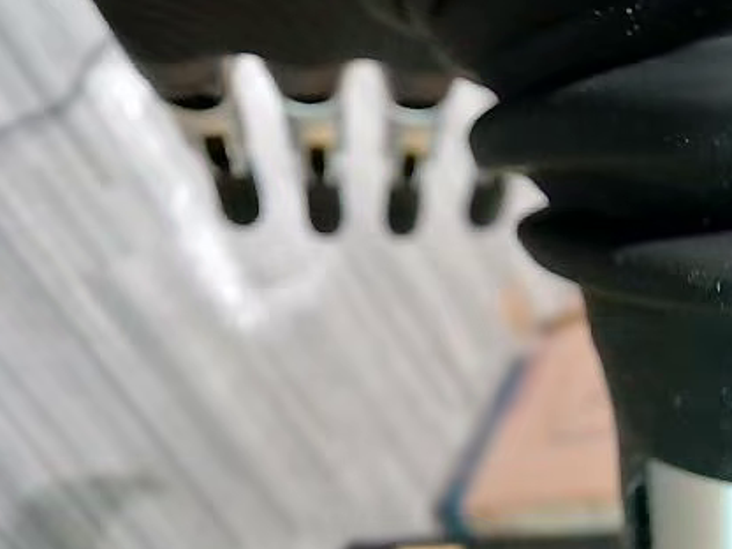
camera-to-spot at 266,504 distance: 60 centimeters
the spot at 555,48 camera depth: 6 centimeters
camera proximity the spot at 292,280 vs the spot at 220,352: the spot at 220,352
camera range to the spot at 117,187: 63 centimeters
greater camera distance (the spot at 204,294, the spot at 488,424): the spot at 488,424
